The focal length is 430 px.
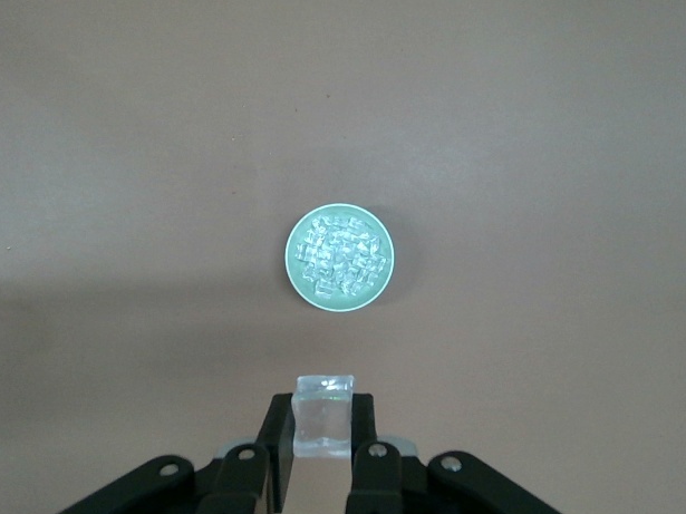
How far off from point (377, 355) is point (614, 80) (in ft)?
1.567

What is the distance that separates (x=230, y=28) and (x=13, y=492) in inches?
28.76

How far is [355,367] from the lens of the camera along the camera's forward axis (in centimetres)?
60.2

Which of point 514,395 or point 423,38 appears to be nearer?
point 423,38

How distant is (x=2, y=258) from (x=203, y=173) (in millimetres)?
307

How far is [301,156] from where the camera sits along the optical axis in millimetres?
573

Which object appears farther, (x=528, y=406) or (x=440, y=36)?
(x=528, y=406)

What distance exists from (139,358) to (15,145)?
1.089ft

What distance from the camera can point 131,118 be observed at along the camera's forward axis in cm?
57.4

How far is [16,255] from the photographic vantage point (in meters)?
0.599

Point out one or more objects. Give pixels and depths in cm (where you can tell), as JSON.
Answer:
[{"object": "clear ice cube", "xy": [325, 428]}, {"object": "bowl", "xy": [339, 308], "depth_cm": 54.9}]

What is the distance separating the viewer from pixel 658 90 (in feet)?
1.805

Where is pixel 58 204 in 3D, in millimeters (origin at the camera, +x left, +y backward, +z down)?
(387, -589, -71)

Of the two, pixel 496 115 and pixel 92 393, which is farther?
pixel 92 393

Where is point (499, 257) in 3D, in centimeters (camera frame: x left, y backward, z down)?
(-21.1, -58.0, 0.0)

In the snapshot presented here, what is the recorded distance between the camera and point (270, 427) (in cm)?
13.4

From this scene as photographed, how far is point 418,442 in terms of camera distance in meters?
0.612

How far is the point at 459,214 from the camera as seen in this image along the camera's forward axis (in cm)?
57.5
